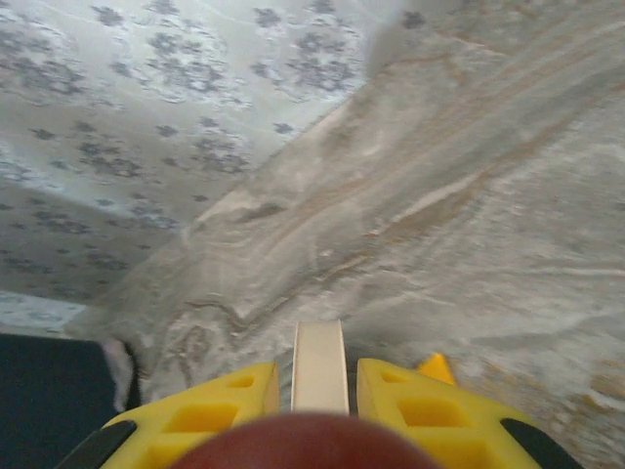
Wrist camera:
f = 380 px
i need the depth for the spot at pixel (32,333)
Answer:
approximately 62.3 cm
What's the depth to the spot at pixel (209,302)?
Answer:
approximately 32.2 cm
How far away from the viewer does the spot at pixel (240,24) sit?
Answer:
approximately 22.1 cm
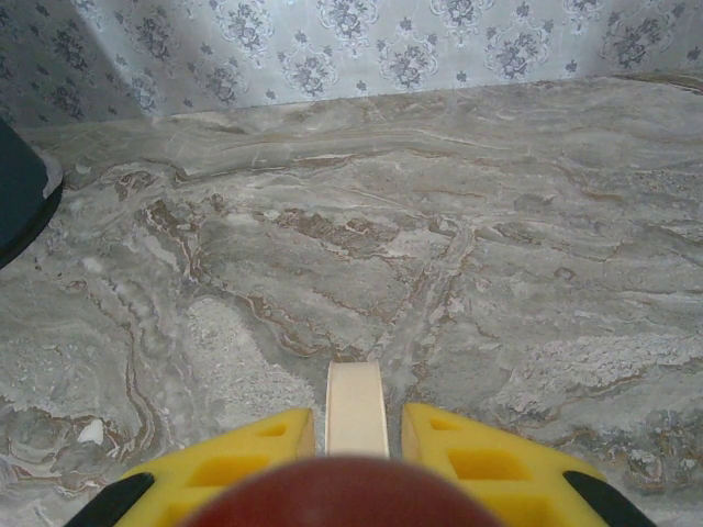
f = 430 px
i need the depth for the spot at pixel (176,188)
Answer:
approximately 47.8 cm
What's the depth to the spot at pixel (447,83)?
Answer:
approximately 49.5 cm
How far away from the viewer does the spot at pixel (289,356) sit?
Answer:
approximately 32.7 cm
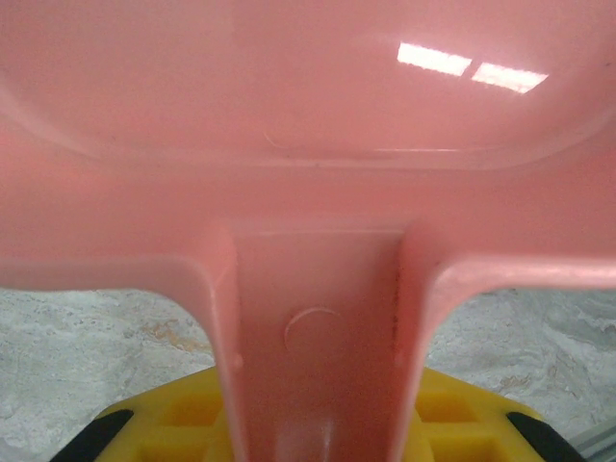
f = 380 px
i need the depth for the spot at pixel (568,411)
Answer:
approximately 46.9 cm
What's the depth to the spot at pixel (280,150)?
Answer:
approximately 7.1 cm
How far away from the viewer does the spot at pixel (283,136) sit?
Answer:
approximately 7.0 cm
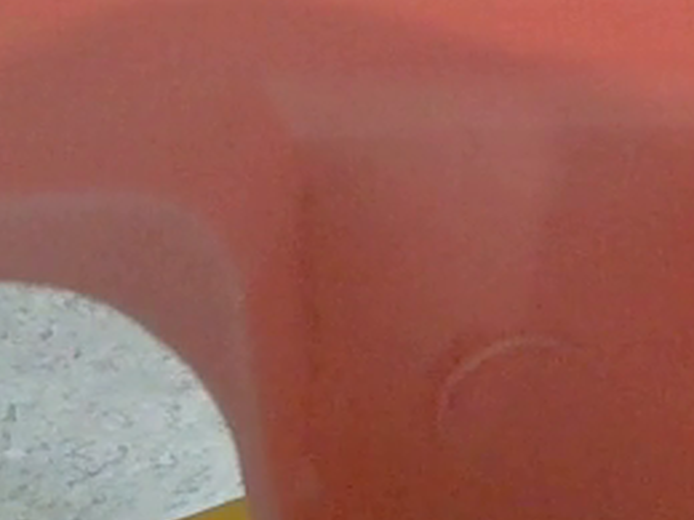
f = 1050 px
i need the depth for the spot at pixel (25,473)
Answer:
approximately 20.1 cm
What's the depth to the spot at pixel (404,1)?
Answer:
approximately 5.9 cm
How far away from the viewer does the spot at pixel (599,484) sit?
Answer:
approximately 5.6 cm
